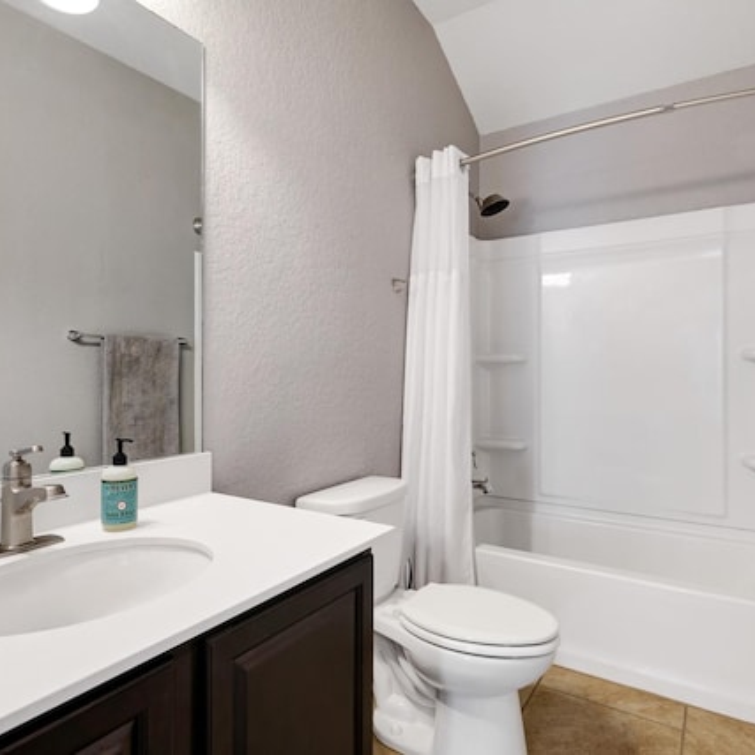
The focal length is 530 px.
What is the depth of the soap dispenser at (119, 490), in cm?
106.8
